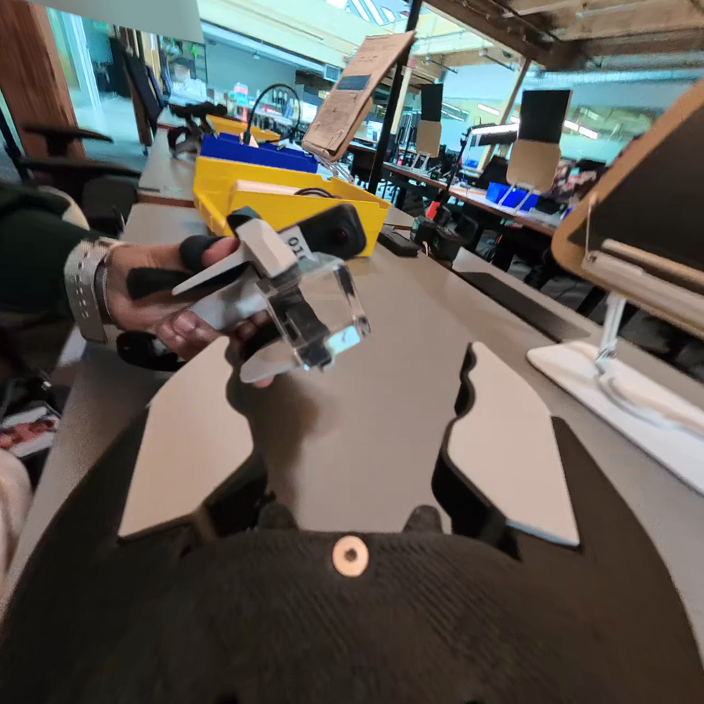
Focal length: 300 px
estimated depth of the spot at pixel column 512, row 326	48 cm
closer: the blue bin at column 255, row 152 or the table at column 400, row 304	the table
more distant: the yellow bin at column 282, row 205 or the spot at pixel column 340, row 350	the yellow bin at column 282, row 205
range to the white stand at column 609, row 365	42 cm
the cube at column 323, row 316 observed depth	13 cm
sensor-to-spot at pixel column 349, row 225 distance	25 cm
the spot at pixel column 241, row 26 z distance from camera	457 cm
nearer to lens (the spot at pixel column 142, row 81 / the spot at pixel column 381, row 137)	the spot at pixel column 381, row 137
